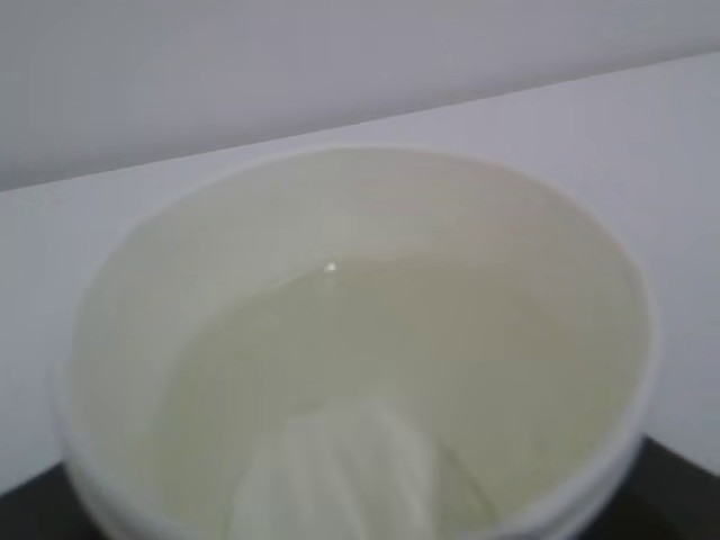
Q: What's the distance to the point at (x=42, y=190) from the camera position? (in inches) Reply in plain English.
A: 10 inches or so.
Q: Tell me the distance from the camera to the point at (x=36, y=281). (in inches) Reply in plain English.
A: Somewhere near 8 inches.
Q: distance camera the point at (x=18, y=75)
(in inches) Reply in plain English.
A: Depth: 10 inches.
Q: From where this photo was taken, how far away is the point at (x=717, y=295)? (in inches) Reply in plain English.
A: 7 inches or so.
